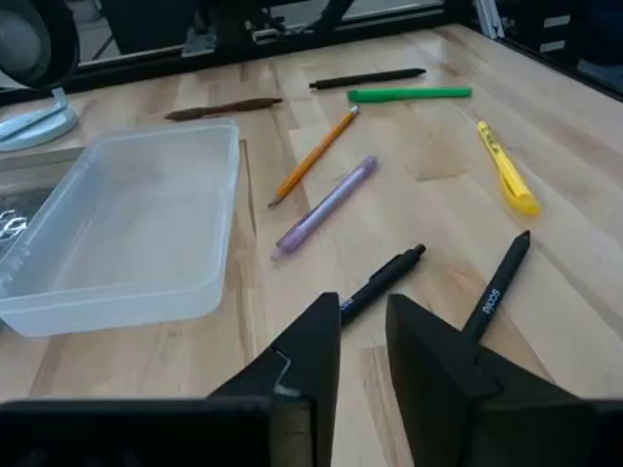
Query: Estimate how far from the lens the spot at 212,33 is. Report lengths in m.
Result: Close to 0.744 metres.
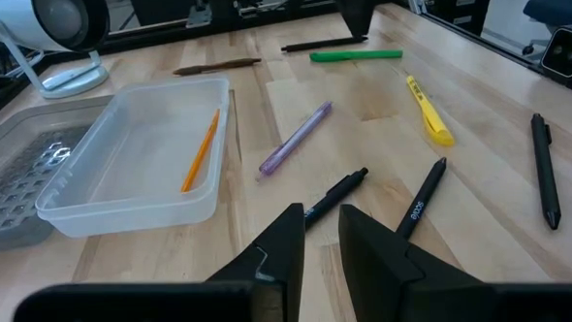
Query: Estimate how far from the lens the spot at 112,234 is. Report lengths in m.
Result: Close to 0.266 metres.
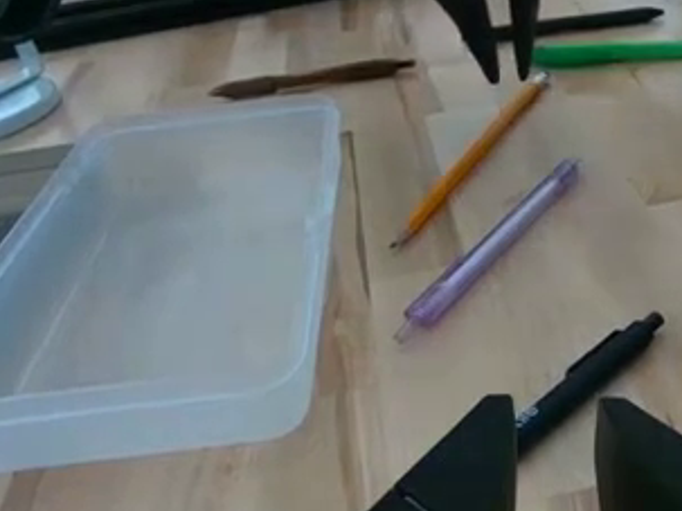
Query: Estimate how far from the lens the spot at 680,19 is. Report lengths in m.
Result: Close to 0.504 metres.
